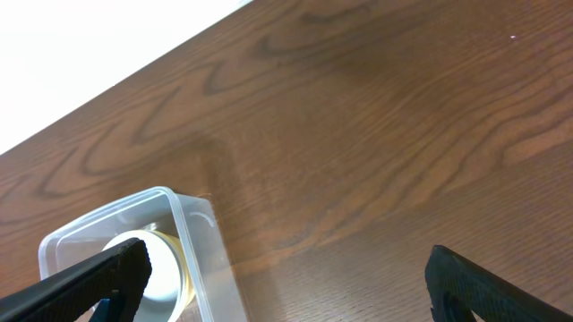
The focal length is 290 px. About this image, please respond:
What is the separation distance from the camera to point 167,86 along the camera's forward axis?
43.8 cm

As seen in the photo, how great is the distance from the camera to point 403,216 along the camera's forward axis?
322mm

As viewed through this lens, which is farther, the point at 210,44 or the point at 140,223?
the point at 210,44

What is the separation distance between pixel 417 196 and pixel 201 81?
32.5 cm

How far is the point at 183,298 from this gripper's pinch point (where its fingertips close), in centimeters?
26.4

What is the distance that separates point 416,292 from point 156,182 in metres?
0.360

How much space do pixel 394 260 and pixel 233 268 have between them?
0.633 feet

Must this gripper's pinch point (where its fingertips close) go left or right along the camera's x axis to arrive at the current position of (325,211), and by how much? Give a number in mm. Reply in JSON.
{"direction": "right", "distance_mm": 50}

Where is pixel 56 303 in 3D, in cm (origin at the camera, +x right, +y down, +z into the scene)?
(-4.9, 3.1, 6.3)

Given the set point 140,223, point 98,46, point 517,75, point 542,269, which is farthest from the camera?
point 98,46

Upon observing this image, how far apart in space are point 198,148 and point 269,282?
0.202 meters

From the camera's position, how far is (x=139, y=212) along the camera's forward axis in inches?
13.29

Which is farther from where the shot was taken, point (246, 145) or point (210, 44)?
point (210, 44)

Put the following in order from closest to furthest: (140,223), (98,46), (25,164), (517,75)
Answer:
(517,75)
(140,223)
(98,46)
(25,164)

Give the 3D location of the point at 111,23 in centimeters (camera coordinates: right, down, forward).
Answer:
(-22.6, -17.9, 37.8)

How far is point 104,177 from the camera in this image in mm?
443

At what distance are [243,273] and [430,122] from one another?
0.285 m

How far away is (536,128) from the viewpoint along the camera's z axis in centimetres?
30.0

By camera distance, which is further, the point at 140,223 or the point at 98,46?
the point at 98,46

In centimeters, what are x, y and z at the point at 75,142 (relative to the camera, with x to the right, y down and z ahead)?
(-34.1, -2.8, 47.1)

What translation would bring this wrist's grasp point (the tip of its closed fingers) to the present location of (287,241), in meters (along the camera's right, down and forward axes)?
(0.005, 0.064, 0.257)

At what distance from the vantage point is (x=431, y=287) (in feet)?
0.306

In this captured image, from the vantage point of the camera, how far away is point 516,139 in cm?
30.4

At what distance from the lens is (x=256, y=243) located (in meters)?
0.362

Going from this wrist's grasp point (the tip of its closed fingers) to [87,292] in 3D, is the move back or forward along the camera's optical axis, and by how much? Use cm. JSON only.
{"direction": "back", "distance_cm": 2.5}

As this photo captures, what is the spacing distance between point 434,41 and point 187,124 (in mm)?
338

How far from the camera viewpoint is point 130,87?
458mm
